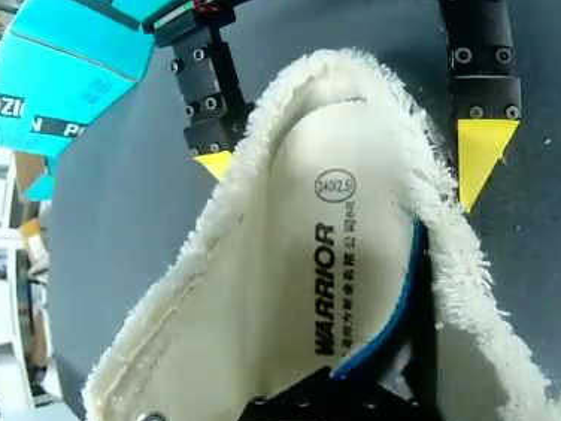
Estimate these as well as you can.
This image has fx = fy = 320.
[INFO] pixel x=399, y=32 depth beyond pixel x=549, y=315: 5 centimeters.
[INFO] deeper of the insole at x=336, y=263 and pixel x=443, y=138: Pixel x=443, y=138.
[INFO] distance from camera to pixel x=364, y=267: 9 centimeters.
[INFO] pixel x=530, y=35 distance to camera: 10 centimeters.
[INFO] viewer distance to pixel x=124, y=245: 24 centimeters.
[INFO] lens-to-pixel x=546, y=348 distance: 8 centimeters.
